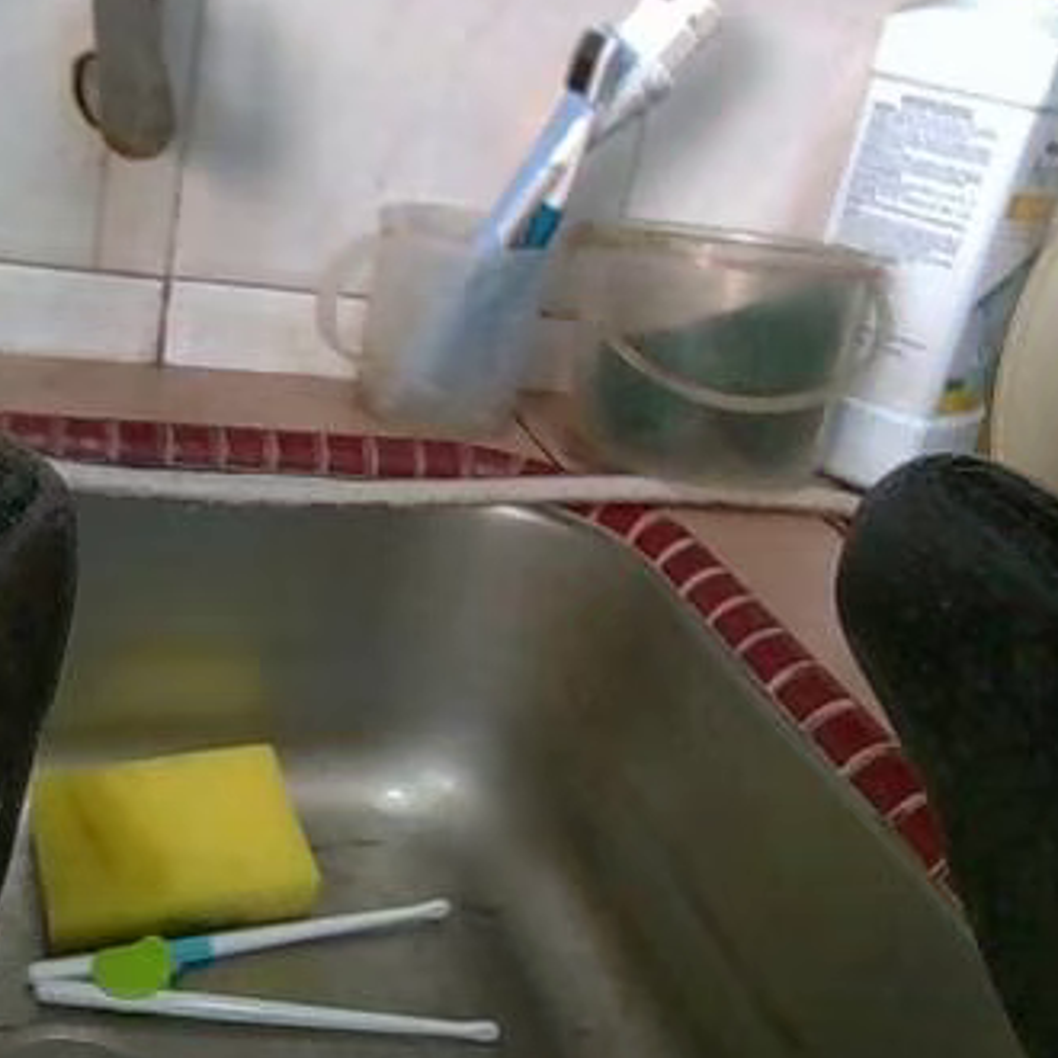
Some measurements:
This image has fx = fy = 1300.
estimated depth of the yellow sponge: 0.458 metres.
the yellow sponge width: 0.064 metres.
true length of the yellow sponge: 0.095 metres.
